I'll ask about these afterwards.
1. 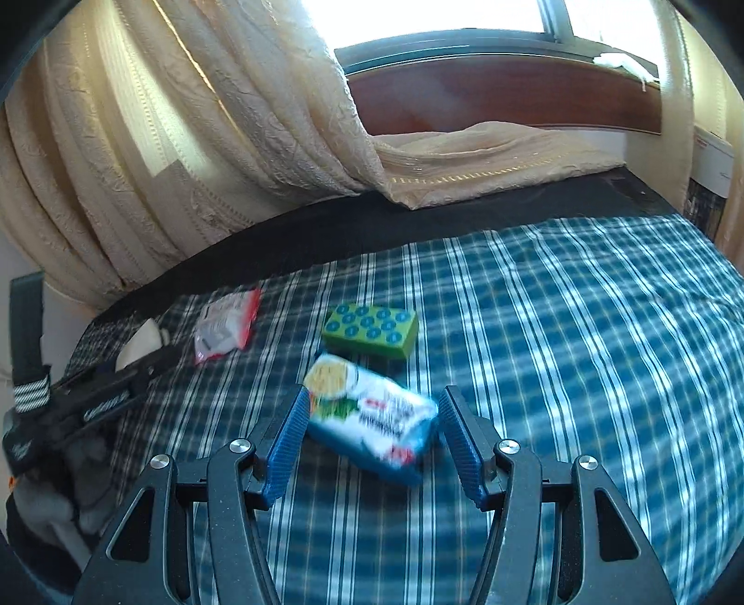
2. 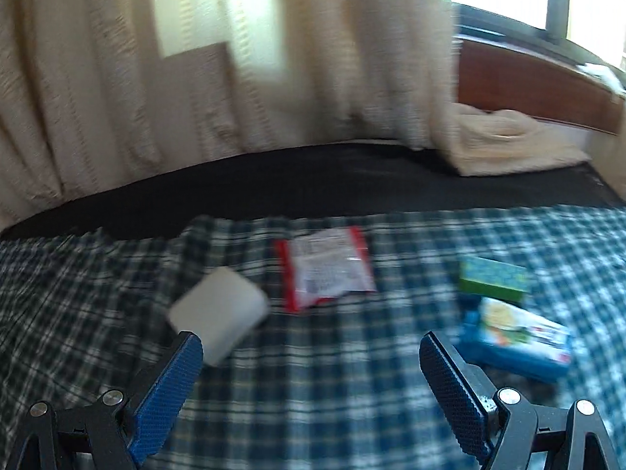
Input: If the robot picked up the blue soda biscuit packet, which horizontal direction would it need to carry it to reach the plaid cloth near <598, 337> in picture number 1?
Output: Right
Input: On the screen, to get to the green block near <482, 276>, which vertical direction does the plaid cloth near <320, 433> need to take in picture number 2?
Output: Up
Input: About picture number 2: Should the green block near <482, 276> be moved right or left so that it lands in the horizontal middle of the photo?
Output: Left
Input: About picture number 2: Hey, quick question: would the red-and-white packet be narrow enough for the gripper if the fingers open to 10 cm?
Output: Yes
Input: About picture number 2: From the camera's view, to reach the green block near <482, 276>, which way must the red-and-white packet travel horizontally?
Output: Right
